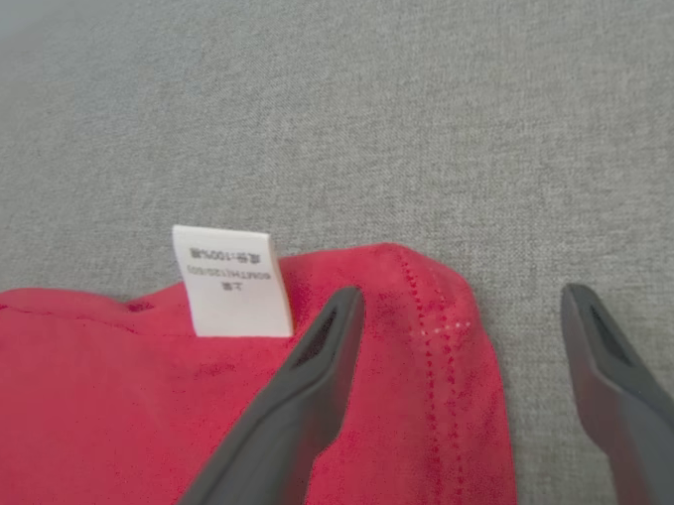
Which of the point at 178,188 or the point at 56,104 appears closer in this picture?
the point at 178,188

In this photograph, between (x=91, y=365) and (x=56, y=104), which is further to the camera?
(x=56, y=104)

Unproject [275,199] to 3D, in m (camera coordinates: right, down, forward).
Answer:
(-0.019, -0.017, 0.168)

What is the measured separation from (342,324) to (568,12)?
0.12 metres

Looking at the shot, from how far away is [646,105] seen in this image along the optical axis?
0.364 ft

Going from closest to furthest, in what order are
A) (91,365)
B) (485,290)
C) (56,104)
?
1. (485,290)
2. (91,365)
3. (56,104)

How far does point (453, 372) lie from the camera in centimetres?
11.0

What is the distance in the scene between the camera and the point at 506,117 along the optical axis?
13.2cm

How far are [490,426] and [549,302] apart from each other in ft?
0.10

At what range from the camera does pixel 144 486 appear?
5.97 inches

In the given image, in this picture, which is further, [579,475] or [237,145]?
[237,145]

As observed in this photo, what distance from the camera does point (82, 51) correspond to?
307 millimetres

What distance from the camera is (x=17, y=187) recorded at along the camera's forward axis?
0.27m

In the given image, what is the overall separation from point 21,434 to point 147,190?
9.4 cm

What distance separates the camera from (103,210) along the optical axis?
21.9 cm

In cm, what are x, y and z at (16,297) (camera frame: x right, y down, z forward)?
(-11.9, 1.7, 21.5)

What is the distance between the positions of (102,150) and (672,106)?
0.737 ft

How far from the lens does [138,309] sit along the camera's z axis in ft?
0.59

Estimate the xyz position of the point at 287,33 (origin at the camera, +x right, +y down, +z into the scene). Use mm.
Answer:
(-19, -87, 204)

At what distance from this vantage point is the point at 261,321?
0.451 ft

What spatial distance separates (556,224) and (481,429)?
0.05 m

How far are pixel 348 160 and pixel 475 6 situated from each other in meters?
0.07

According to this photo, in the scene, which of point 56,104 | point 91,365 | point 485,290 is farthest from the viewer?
point 56,104
